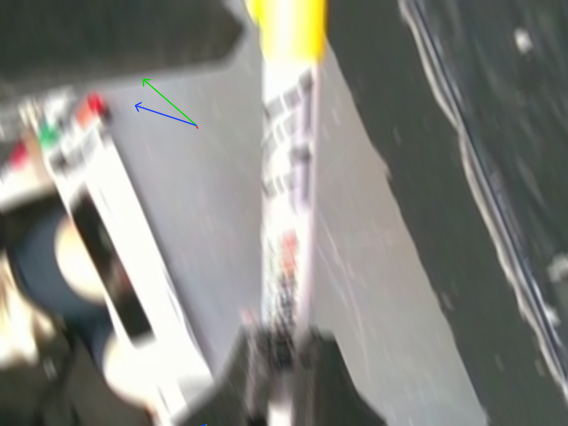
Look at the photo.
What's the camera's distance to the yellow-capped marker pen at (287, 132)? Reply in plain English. Along the camera's viewing axis, the yellow-capped marker pen at (287, 132) is 12.4 centimetres out.
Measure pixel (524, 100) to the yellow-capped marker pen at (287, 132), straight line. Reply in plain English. The distance separating pixel (524, 100) and the yellow-capped marker pen at (287, 132) is roughly 16.7 centimetres.
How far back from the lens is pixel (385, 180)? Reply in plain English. The distance from the camera to pixel (385, 180) comes out to 33.3 centimetres.
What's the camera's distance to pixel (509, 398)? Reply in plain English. Pixel (509, 398) is at a depth of 31.1 centimetres.
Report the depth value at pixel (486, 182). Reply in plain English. From where the picture was taken, pixel (486, 182) is about 28.5 centimetres away.
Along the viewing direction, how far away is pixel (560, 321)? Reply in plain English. Pixel (560, 321) has a depth from the camera of 27.7 centimetres.
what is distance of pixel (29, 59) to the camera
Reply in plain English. The estimated depth of pixel (29, 59) from the camera is 15.3 centimetres.
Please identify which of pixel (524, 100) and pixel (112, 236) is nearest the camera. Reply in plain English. Between pixel (524, 100) and pixel (112, 236), the one more in the foreground is pixel (524, 100).
